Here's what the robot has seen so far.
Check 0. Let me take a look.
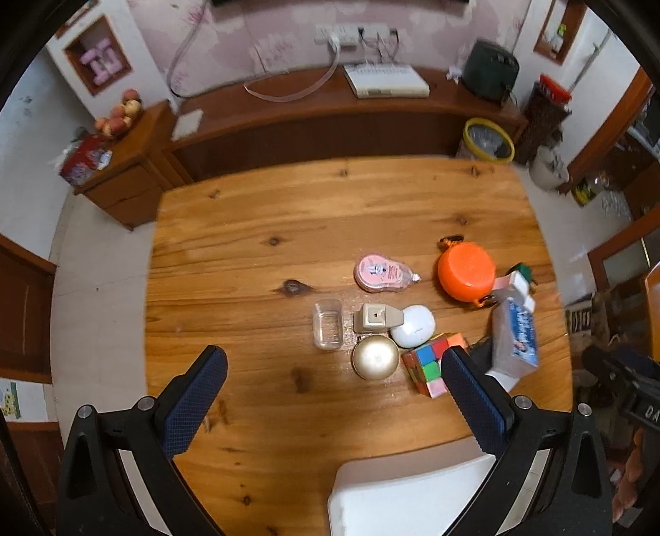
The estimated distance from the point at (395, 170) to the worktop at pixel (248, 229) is 23.6 cm.
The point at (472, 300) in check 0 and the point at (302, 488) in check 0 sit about 30.9 cm from each other.
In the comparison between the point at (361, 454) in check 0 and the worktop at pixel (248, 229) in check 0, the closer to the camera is the point at (361, 454) in check 0.
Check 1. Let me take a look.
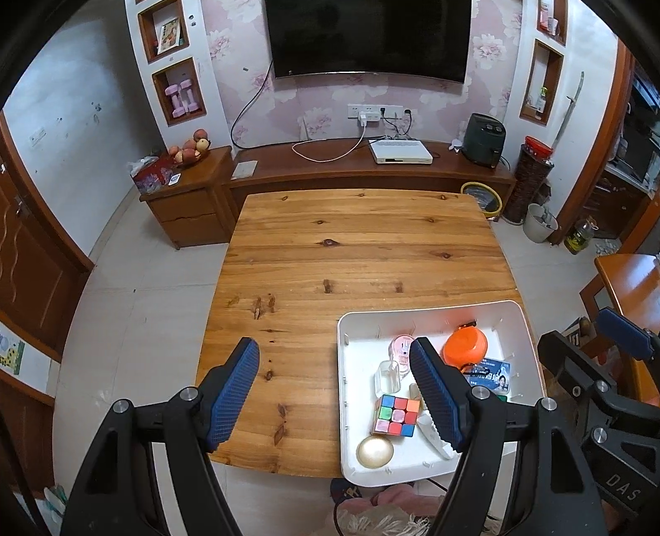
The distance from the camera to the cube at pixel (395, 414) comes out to 29.2 cm.
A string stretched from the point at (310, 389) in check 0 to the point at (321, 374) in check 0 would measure 2.2 cm.
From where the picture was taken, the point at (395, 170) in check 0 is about 36.7 cm away.
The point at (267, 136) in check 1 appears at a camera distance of 143.3 cm.
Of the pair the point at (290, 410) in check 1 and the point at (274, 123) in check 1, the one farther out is the point at (274, 123) in check 1.
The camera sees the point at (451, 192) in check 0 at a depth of 35.3 cm.
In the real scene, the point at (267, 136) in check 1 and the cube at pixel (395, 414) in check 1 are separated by 160.6 cm, point to point.
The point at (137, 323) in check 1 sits 114.5 cm from the camera.
